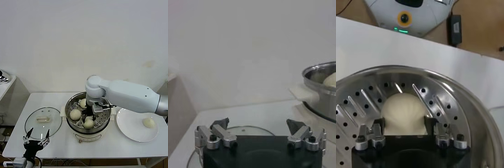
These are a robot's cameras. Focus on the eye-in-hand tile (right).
depth check: point <470, 22> beyond the bun at <403, 114>? Write 1 for yes and 0 for no.
1
Compute the depth of point <493, 75> in camera coordinates. I need it in cm.
45.7
Camera-to-point <400, 66> range? I need it in cm.
17.1
Depth to point <402, 122>, please. I need it in cm.
22.4
Estimate depth: point <471, 93>. I need it in cm.
19.4
I want to know how far point <421, 35> is from the camera. I need it in cm.
94.8
What's the z-distance of point <418, 56> from the camera? I need it in cm.
39.8
